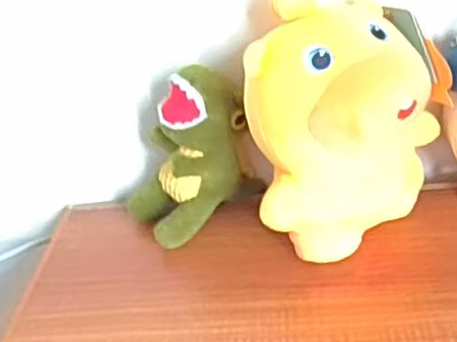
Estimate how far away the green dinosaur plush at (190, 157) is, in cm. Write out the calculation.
Endpoints: (223, 74), (167, 249)
True size ~ 13.6 cm
Apparent size = sqrt((223 - 167)**2 + (249 - 74)**2) = 184 px
Focal length ~ 710 px
Depth = focal length * true size / apparent size = 710 * 13.6 / 184 = 52.5 cm
